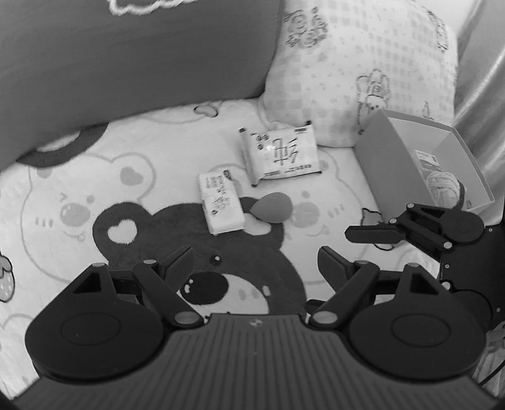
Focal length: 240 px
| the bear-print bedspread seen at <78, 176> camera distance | 27 cm |
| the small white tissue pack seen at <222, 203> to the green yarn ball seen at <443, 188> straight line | 39 cm |
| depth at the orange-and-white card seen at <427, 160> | 41 cm |
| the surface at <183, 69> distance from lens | 30 cm |
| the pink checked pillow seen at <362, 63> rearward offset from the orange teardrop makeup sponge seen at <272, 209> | 5 cm |
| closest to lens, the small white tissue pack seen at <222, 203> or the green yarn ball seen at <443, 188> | the small white tissue pack |
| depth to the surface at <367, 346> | 5 cm |
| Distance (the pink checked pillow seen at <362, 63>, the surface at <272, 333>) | 43 cm |
